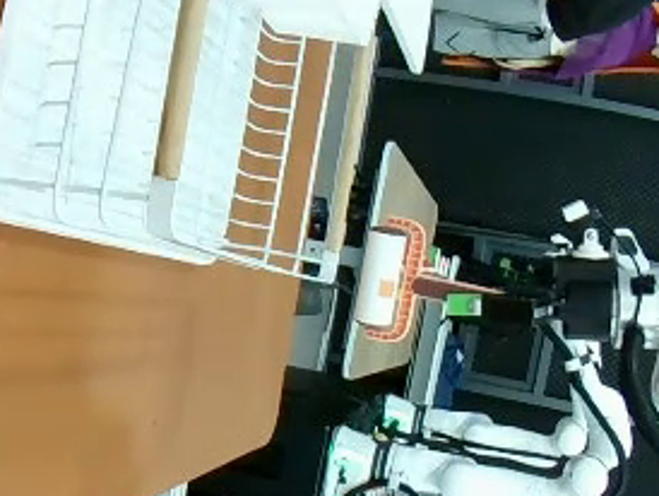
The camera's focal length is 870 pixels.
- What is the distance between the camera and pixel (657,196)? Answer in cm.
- About 377.6 centimetres.
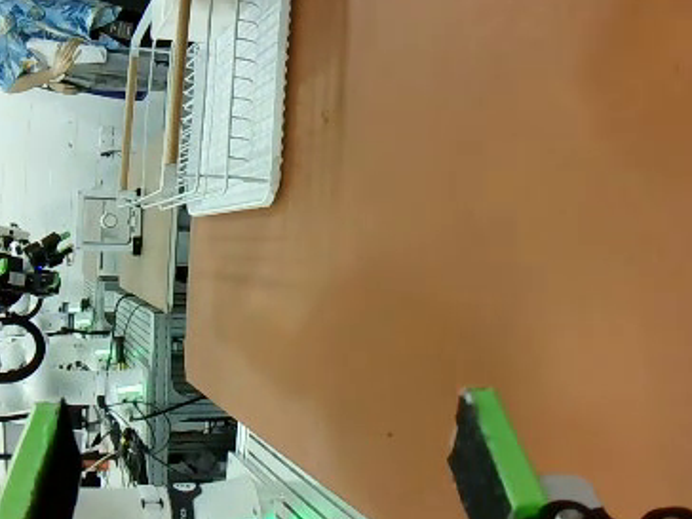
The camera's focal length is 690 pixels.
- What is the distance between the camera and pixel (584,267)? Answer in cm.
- About 38.0 centimetres.
